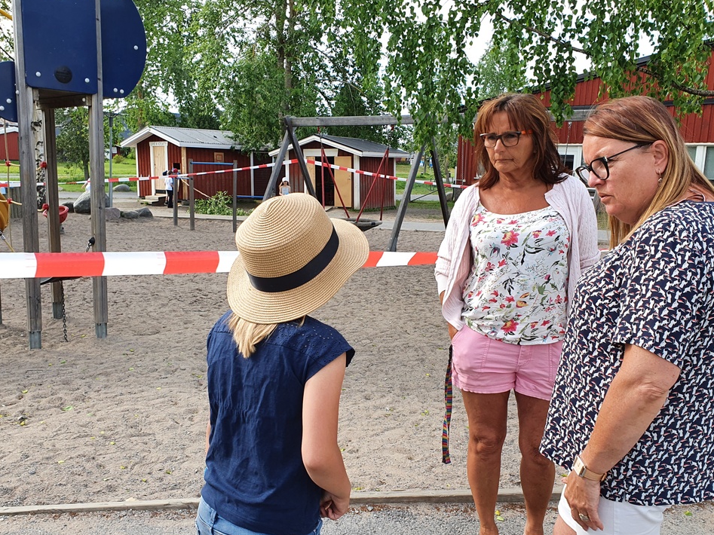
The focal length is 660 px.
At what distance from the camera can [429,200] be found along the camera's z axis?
31.0 meters

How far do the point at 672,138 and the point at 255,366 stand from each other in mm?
1165

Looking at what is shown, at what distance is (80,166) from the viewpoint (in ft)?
119

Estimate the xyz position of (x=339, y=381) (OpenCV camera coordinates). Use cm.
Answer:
(-4, 26, 152)

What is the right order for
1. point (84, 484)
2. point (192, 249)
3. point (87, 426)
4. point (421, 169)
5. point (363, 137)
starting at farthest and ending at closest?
point (421, 169) → point (363, 137) → point (192, 249) → point (87, 426) → point (84, 484)

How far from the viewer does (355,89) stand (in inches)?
1057

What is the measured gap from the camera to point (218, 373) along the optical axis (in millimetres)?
1611

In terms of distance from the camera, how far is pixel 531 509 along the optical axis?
2.72 metres

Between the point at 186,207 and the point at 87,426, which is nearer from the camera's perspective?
the point at 87,426

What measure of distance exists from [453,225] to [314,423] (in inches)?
56.0

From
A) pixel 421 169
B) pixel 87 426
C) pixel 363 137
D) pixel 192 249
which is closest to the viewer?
pixel 87 426

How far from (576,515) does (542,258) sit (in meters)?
1.06

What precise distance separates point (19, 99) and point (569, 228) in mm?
4868

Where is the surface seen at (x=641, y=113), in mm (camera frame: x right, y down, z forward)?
(710, -384, 1634)

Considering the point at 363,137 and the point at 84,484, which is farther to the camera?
the point at 363,137

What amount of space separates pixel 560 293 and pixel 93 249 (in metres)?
4.87

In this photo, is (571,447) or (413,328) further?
(413,328)

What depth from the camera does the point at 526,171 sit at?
2589 mm

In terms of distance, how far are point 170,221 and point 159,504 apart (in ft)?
54.6

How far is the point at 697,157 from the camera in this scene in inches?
763

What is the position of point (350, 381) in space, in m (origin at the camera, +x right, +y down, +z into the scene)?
(-0.05, 0.88, 5.09)

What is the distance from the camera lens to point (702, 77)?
7.39 metres

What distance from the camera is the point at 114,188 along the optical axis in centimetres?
3441
